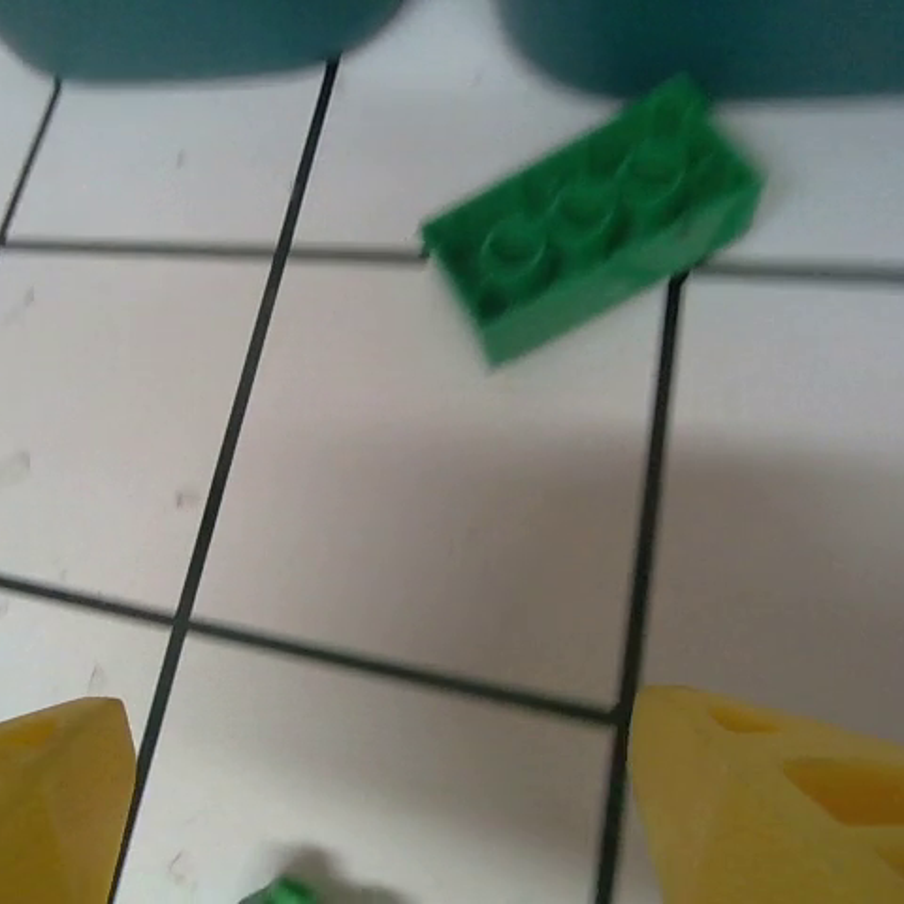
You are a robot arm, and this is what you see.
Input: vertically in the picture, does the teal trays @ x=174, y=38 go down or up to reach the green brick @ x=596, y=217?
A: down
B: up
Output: A: down
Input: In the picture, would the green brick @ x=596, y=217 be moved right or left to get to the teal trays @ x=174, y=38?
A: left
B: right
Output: A: left
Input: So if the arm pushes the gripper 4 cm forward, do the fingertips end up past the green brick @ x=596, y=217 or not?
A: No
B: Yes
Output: A: No
